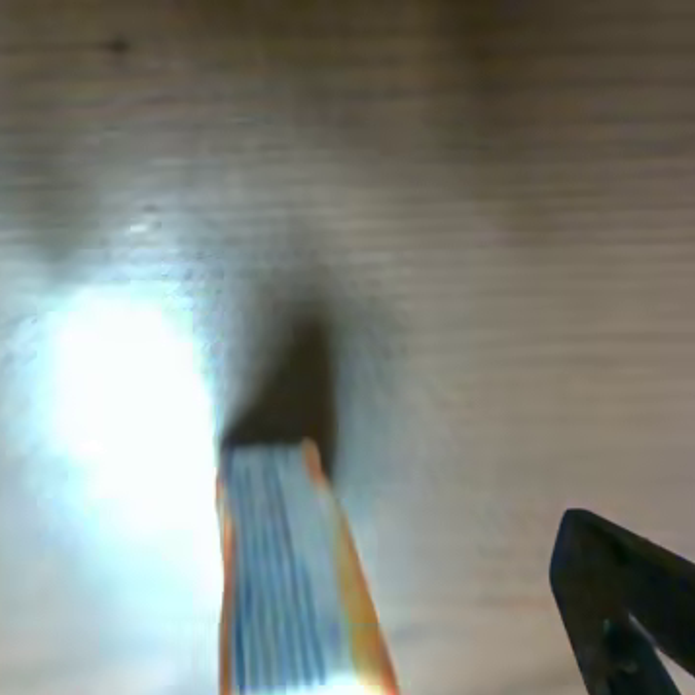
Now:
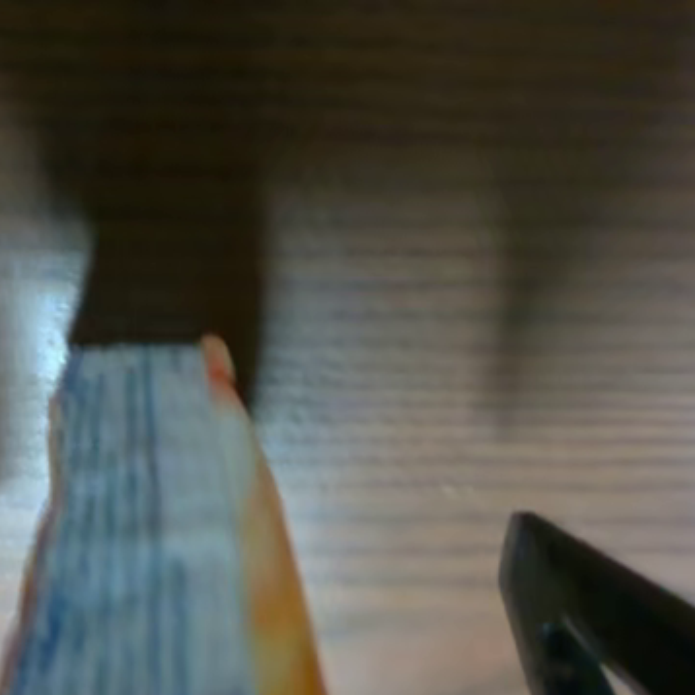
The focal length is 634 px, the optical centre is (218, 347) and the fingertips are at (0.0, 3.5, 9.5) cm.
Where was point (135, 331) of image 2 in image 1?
[260, 429]
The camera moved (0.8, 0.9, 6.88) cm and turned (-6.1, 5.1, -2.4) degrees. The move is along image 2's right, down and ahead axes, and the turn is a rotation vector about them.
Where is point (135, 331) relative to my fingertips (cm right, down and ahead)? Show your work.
Match in image 1: (260, 429)
Lens distortion: small
With the camera's turn undone = (260, 429) rotated by (6.1, -5.1, 2.4) degrees = (201, 361)
Shift in x = 201 - 135 = 66 px
Pixels from centre = 201 - 218 = -17 px
Depth = (focal length * move right - pixels from centre * move ahead) / shift = (634 * 0.8 - (-17) * 6.88) / 66 = (507.2 - (-116.96)) / 66 = 624.16 / 66 = 9.5 cm
Right of the camera = (x - centre x) * depth / focal length = (135 - 218) * 9.5 / 634 = -1.2 cm
Down from the camera = (y - centre y) * depth / focal length = (331 - 347) * 9.5 / 634 = -0.2 cm
From the fingertips = (right, down, depth) - fingertips = (-1.2, -0.2, 9.5) - (0.0, 3.5, 9.5) = (-1.2, -3.7, 0.0) cm
If I closed now, would that point be between the fingertips? no
